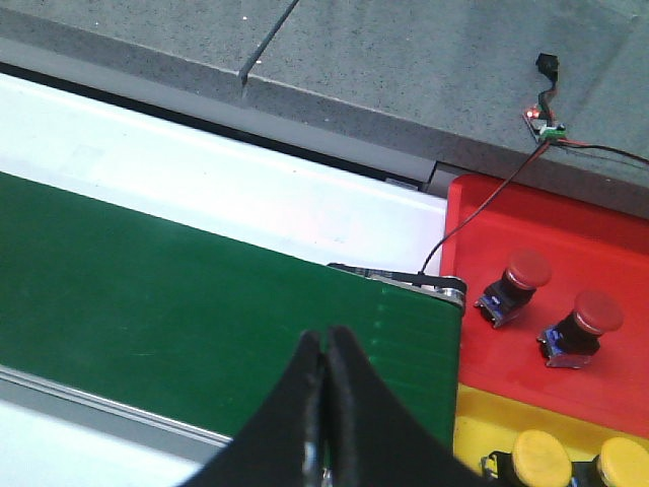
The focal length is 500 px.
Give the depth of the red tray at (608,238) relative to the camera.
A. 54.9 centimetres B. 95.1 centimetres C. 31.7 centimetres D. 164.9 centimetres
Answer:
A
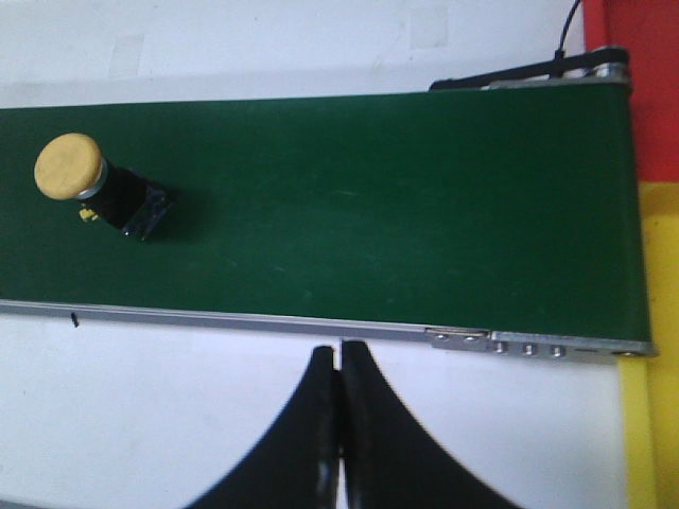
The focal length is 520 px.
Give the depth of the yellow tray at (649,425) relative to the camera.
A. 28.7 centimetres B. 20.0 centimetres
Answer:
A
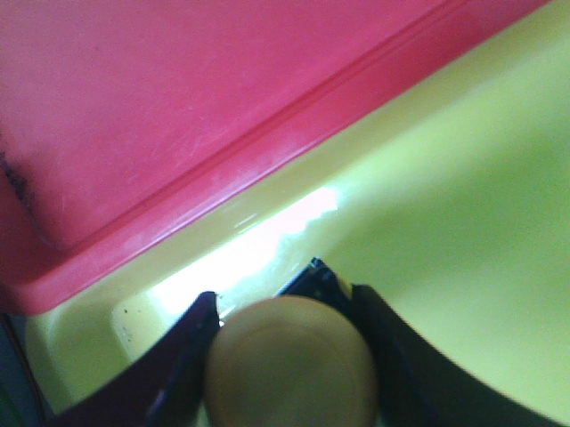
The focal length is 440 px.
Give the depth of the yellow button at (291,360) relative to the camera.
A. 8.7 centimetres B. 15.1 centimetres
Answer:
A
